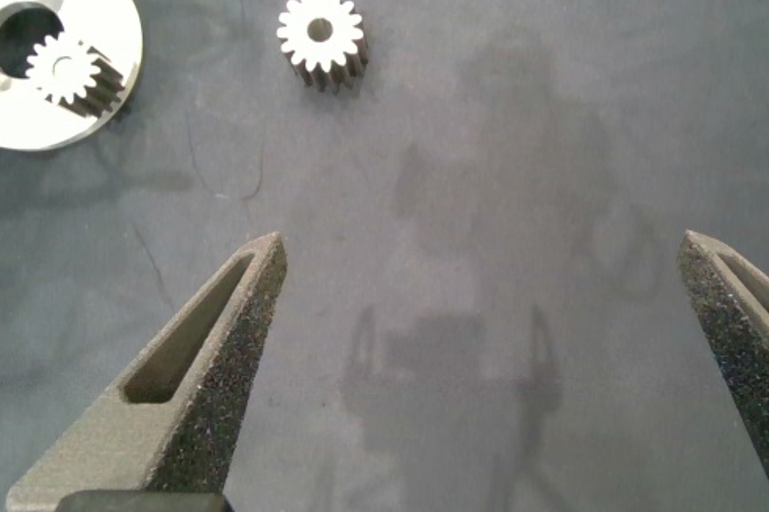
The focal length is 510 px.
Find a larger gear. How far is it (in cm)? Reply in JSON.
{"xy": [321, 33], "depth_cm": 30.7}
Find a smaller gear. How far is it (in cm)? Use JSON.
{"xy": [74, 75], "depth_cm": 28.0}
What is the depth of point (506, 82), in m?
0.33
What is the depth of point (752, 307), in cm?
9.6
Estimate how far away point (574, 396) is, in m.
0.32
